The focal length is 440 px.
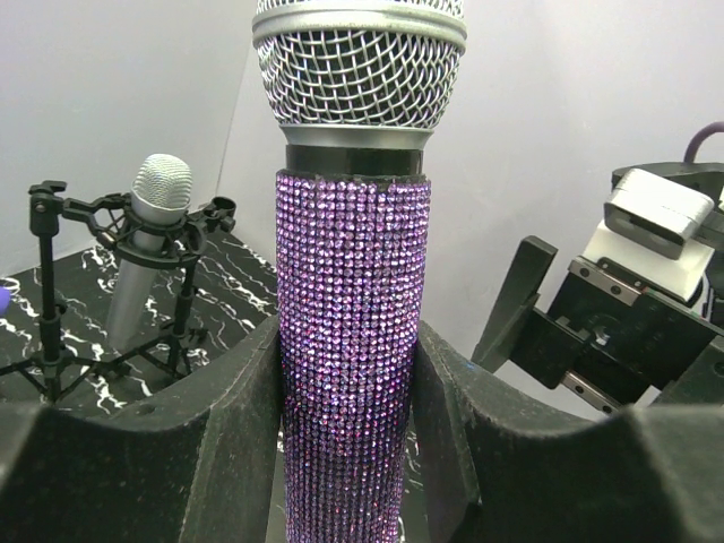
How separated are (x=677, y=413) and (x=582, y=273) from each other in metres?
0.260

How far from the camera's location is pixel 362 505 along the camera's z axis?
0.120 m

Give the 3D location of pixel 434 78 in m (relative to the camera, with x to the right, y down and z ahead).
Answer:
(0.018, -0.043, 0.096)

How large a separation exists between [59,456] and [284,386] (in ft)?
0.188

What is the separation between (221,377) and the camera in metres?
0.091

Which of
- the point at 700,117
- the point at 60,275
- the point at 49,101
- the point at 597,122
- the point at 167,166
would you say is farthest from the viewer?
the point at 60,275

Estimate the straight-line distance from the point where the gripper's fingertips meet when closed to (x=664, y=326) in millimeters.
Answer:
193

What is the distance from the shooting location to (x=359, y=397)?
11.1cm

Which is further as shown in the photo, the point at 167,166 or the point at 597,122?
the point at 597,122

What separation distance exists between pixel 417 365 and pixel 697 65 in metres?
0.535

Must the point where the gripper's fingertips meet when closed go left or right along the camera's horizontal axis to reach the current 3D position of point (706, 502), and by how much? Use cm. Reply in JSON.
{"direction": "right", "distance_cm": 2.6}

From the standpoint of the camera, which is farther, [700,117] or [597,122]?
[597,122]

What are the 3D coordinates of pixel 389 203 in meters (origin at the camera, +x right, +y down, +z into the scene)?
(0.008, -0.016, 0.101)

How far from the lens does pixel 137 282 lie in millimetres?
426

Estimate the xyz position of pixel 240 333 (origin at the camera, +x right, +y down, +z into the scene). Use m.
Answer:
(-0.186, 0.095, 0.726)

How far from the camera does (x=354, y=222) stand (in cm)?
10.1

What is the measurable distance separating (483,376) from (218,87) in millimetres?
803

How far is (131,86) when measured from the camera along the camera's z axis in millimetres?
641

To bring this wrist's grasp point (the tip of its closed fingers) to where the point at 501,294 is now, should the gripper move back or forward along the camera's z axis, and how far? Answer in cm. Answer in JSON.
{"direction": "forward", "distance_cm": 13.6}

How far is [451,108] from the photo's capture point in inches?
24.13

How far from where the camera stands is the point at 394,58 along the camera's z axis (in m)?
0.090

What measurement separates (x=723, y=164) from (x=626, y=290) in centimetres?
11.9

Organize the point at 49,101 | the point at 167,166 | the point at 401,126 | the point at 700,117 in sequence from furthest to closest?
the point at 49,101, the point at 700,117, the point at 167,166, the point at 401,126

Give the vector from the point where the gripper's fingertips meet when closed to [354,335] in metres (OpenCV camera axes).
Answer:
(0.002, -0.004, -0.041)

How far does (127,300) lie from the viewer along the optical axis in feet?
1.441

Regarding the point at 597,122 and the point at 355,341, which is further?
the point at 597,122

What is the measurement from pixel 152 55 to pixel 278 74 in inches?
26.19
